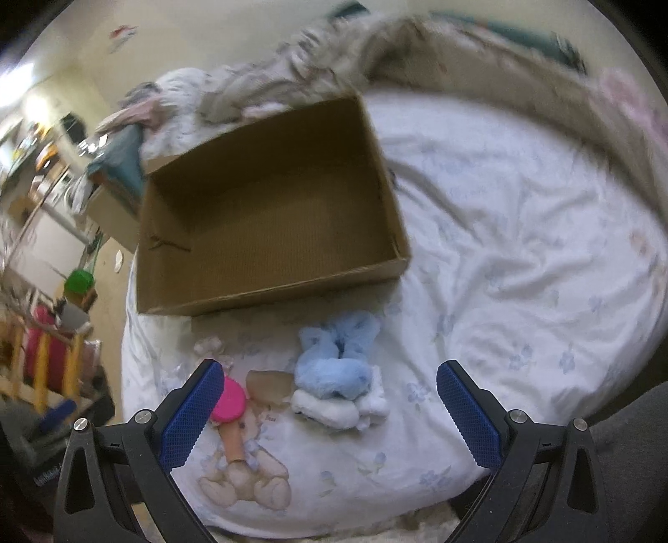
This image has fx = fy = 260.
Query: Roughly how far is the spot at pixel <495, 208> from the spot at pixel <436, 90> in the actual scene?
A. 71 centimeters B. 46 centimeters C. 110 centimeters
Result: B
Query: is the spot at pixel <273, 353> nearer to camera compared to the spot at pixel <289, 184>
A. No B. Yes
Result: B
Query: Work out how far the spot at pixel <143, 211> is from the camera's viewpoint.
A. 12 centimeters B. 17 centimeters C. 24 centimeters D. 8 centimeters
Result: C
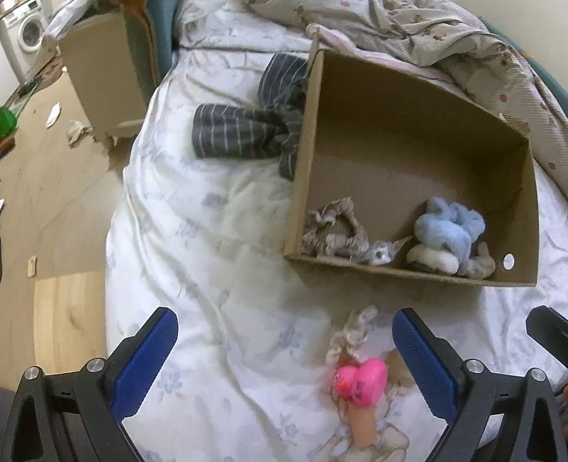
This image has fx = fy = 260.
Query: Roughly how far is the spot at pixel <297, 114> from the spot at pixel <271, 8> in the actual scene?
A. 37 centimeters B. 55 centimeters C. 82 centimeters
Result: B
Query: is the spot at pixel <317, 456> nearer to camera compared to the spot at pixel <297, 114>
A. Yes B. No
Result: A
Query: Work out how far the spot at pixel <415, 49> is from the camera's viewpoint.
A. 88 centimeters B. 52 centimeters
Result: B
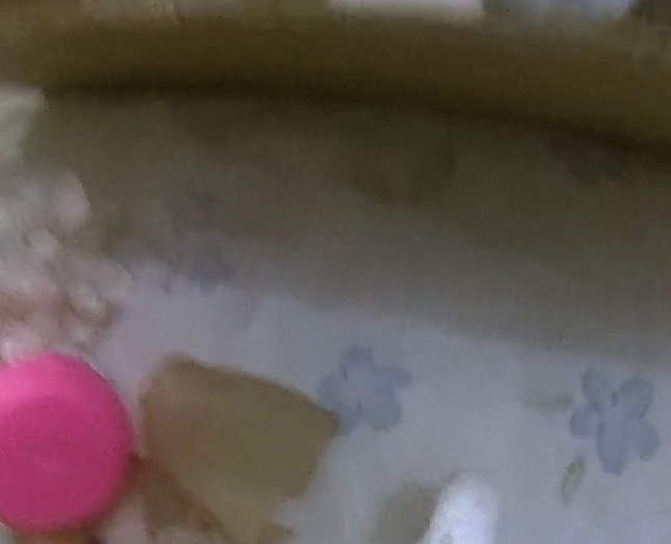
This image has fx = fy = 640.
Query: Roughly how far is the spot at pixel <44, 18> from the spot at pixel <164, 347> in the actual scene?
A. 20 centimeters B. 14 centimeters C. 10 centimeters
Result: C
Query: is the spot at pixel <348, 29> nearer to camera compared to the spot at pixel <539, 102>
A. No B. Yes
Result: B
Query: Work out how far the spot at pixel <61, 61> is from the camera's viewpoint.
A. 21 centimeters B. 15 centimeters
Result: B
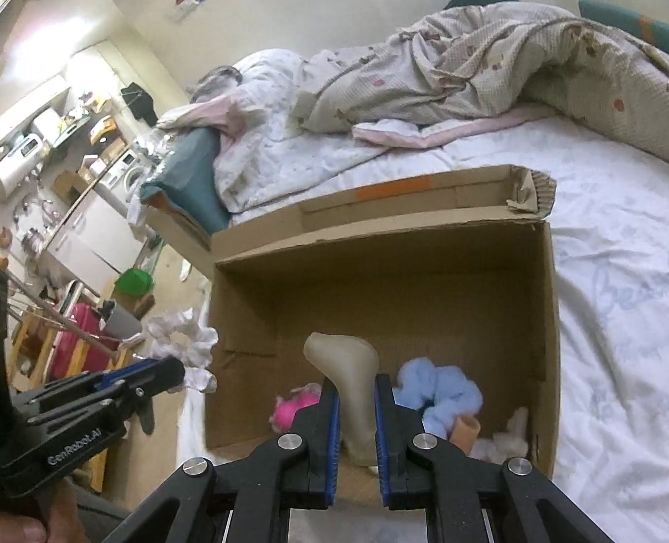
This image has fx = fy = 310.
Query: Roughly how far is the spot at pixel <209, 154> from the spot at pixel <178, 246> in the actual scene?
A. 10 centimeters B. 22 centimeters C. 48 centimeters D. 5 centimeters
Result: C
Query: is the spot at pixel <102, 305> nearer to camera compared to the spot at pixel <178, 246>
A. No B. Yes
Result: A
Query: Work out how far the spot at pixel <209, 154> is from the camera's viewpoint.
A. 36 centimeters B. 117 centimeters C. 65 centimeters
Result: C
